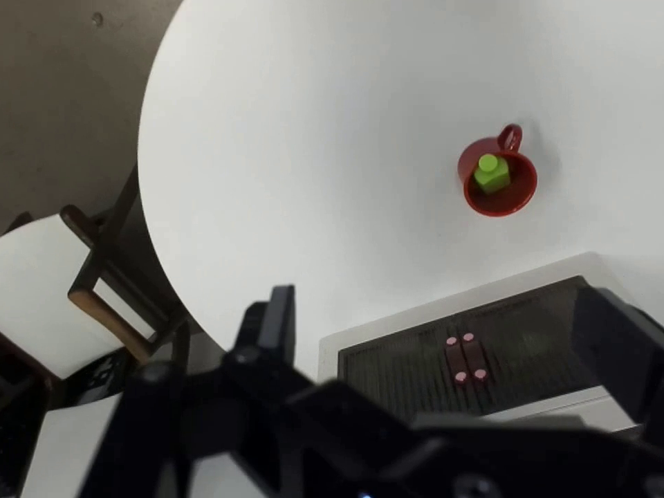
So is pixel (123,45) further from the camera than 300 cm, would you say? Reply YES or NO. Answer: NO
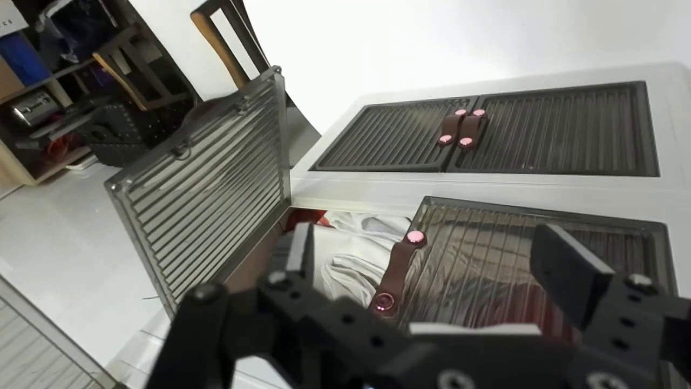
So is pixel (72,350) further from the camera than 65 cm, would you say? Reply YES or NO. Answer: NO
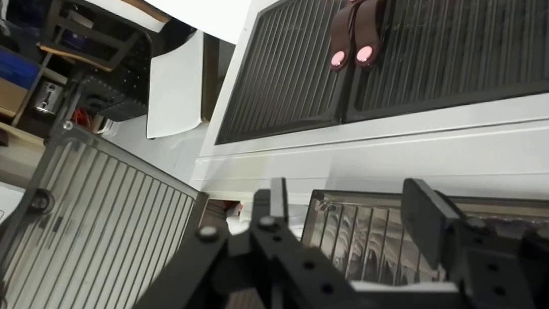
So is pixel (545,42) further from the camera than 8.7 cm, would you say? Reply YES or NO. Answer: YES
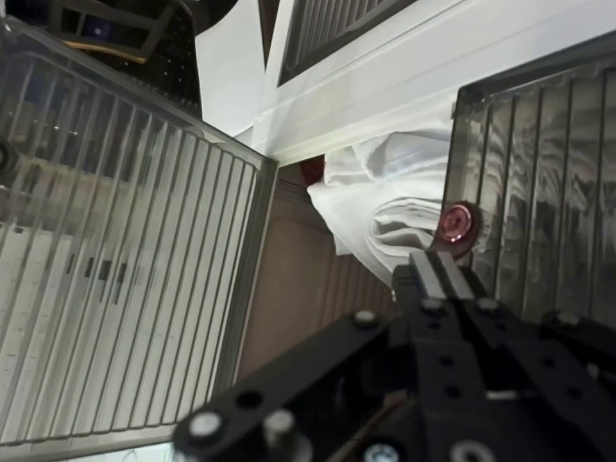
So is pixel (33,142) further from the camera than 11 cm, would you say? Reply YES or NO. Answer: YES
